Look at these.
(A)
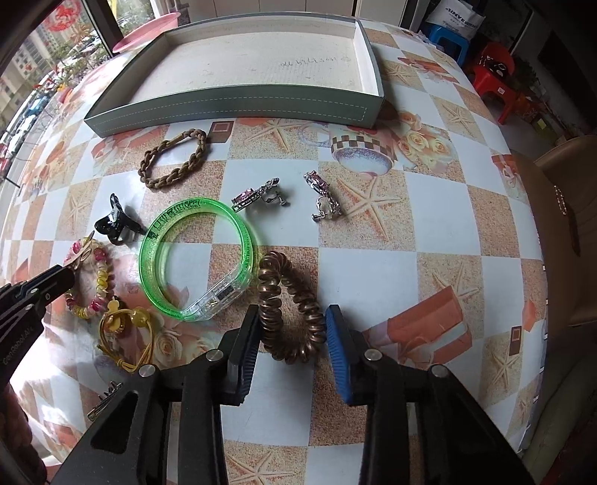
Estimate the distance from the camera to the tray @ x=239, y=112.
Around 17.8 cm.

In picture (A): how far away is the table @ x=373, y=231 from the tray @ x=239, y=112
Around 15.9 cm.

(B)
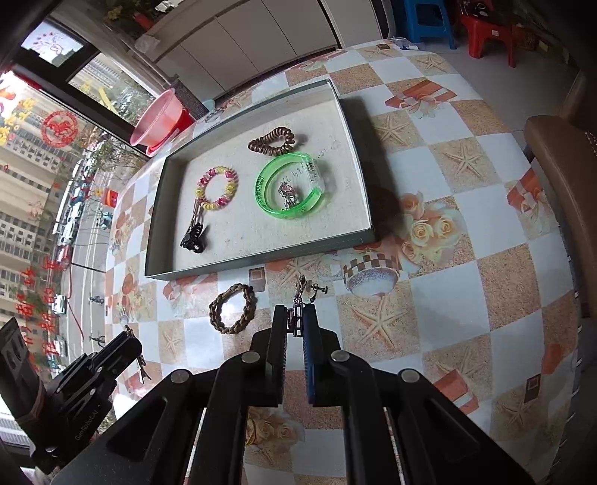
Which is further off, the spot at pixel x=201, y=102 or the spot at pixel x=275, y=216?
The spot at pixel x=201, y=102.

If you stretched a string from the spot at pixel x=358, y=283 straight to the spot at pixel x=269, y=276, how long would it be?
Around 8.9 cm.

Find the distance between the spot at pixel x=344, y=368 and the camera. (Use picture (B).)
Around 6.7 cm.

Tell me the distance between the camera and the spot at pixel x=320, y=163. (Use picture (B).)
Around 23.2 cm.

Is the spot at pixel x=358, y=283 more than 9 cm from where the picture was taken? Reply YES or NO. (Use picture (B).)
YES.

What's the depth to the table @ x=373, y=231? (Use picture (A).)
Around 16.0 cm.

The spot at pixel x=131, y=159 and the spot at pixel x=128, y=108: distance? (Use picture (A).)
Around 5.8 cm.

